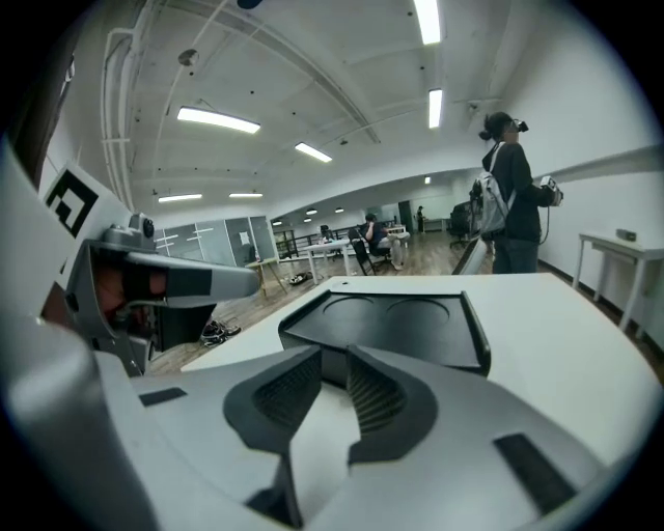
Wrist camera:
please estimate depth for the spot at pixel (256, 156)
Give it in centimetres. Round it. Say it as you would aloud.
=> three hundred thirty-three centimetres
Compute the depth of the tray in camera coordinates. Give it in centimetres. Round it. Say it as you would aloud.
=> eighteen centimetres
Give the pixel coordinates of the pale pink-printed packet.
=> not in the image
